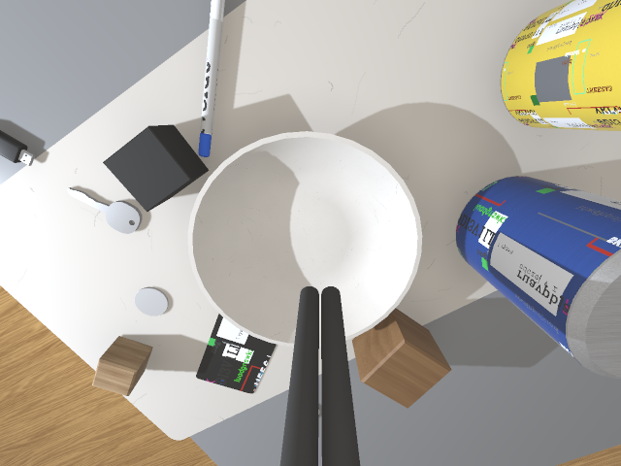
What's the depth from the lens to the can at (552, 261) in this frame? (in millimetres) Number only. 138
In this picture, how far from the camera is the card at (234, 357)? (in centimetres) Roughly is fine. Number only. 26
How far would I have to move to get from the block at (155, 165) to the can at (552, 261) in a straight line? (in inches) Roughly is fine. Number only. 8
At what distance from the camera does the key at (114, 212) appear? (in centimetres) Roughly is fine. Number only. 21
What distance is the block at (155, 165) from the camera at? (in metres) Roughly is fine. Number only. 0.17
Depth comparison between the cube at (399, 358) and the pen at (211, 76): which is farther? cube
